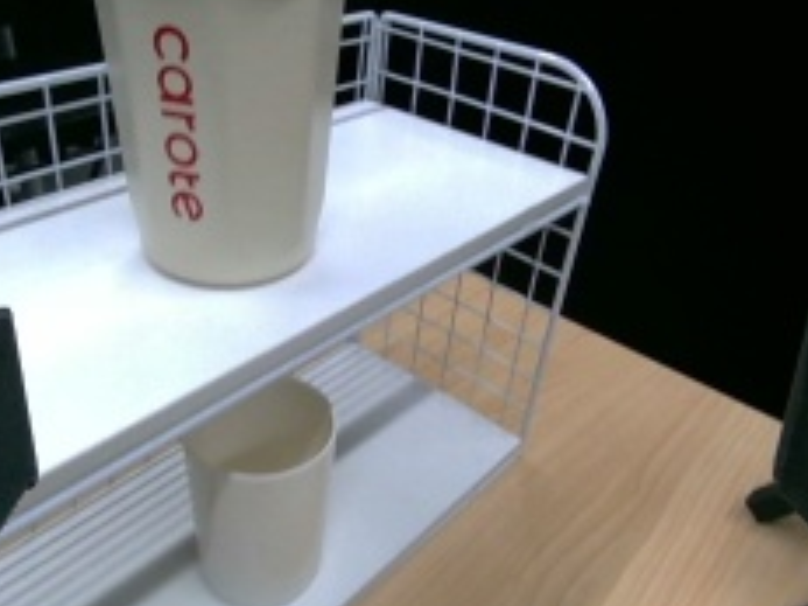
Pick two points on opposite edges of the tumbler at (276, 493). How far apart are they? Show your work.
Physical size ≈ 6.1 cm
Opposite edges: (194, 493), (327, 493)
Apparent size = 327 - 194 = 133 px
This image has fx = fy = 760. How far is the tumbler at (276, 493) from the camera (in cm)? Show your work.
Depth = focal length × physical size / apparent size = 760 × 6.1 / 133 = 34.9 cm
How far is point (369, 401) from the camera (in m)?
0.524
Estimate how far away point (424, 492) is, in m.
0.461
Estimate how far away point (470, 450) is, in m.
0.492
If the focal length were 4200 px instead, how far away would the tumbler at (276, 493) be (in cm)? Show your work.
Depth = focal length × physical size / apparent size = 4200 × 6.1 / 133 = 192.6 cm
